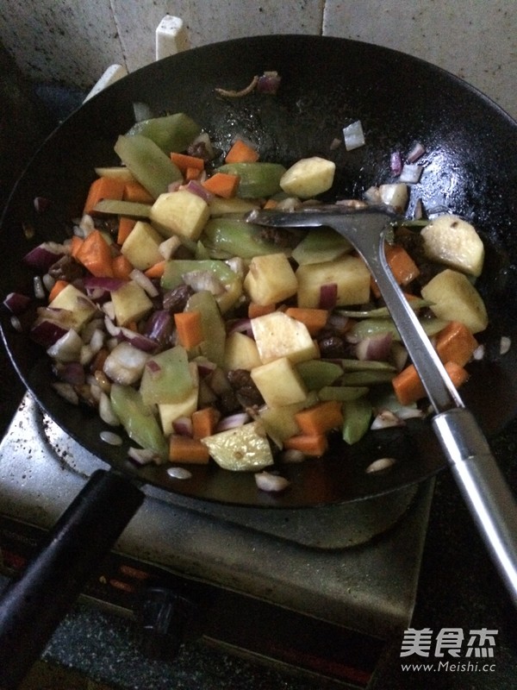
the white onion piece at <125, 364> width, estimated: 2.2 cm.
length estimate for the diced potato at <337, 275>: 4.0 cm.
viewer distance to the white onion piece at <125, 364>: 49.2 cm.
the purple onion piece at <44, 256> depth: 51.2 cm.
